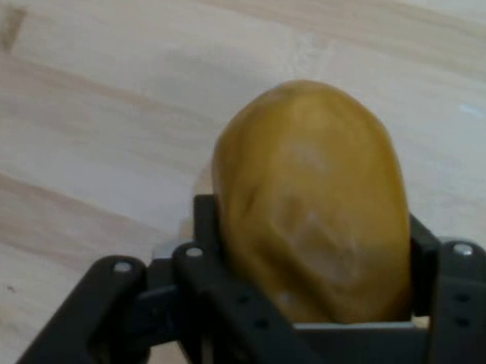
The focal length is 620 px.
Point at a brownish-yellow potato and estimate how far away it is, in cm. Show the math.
Pixel: (309, 186)
Edges: (219, 207), (406, 197)
Span in the image = sqrt((406 - 219)^2 + (207 - 197)^2) = 187 px
Physical span: about 4.7 cm
Distance from the camera = focal length * physical span / span in the image = 620 * 4.7 / 187 = 15.6 cm
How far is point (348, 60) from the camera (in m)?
0.250
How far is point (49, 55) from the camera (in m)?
0.260
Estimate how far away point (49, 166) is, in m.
0.244
